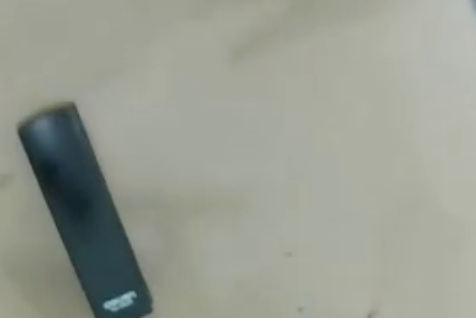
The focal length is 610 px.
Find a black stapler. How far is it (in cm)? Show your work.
Pixel: (83, 215)
Edge pixels: (56, 228), (114, 204)
Size in pixels = √((114 - 56)² + (228 - 204)²) = 63 px
Actual size ≈ 2.9 cm
Distance = focal length × actual size / size in pixels = 610 × 2.9 / 63 = 28.1 cm
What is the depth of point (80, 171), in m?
0.28
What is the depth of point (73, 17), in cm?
31.8
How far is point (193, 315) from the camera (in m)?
0.34
